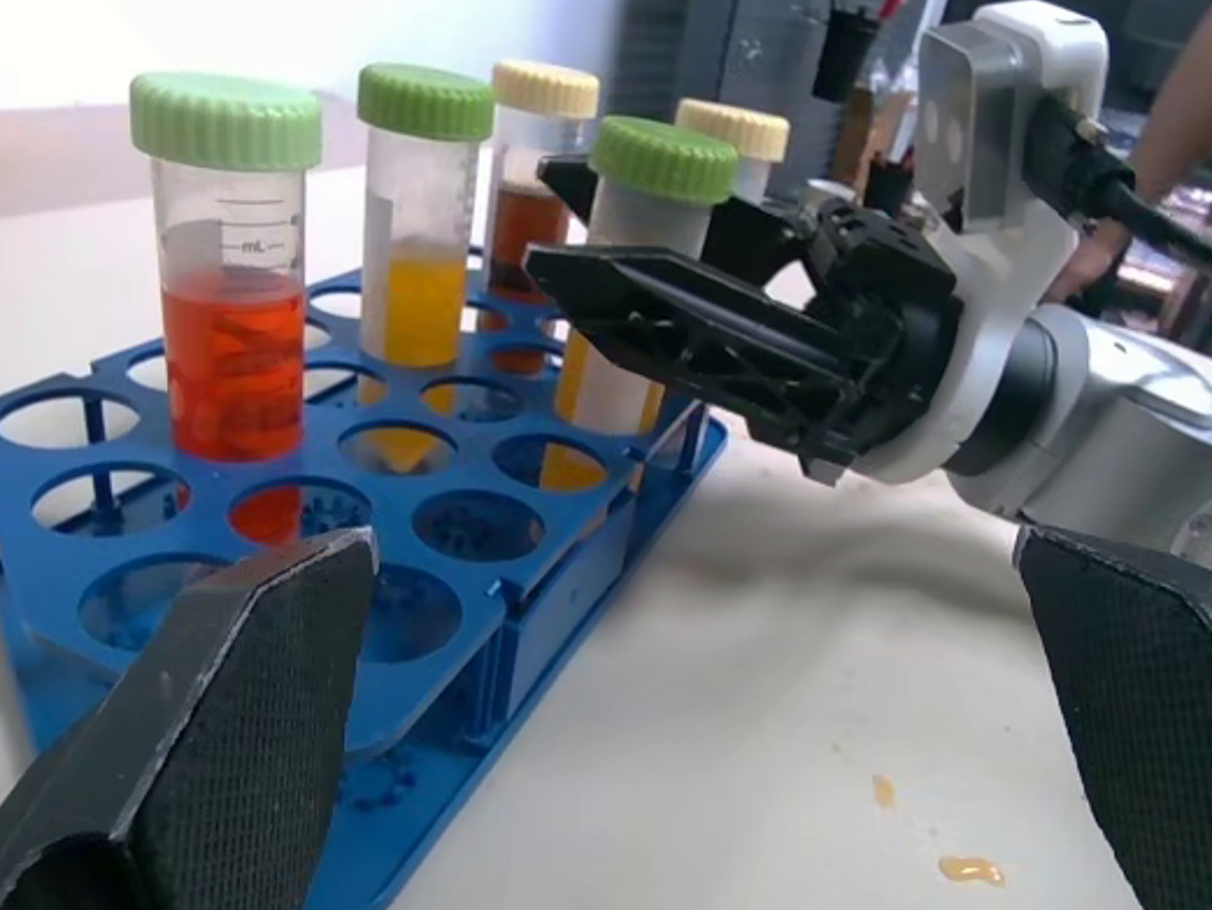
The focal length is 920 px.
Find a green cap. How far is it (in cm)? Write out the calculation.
Location: (217, 122)
Edge pixels: (131, 114), (318, 131)
Size in the image = √((318 - 131)² + (131 - 114)²) = 188 px
True size ≈ 3.3 cm
Distance = focal length × true size / size in the image = 920 × 3.3 / 188 = 16.1 cm
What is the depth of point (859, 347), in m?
0.22
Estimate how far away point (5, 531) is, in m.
0.17
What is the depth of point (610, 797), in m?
0.19
